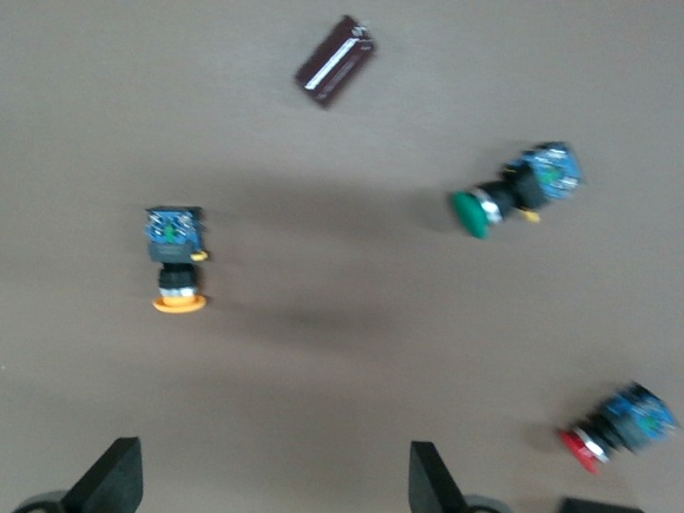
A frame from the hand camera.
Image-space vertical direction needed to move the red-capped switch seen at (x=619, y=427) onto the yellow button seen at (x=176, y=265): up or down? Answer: up
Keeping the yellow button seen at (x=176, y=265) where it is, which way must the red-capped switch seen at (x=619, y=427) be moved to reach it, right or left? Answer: left
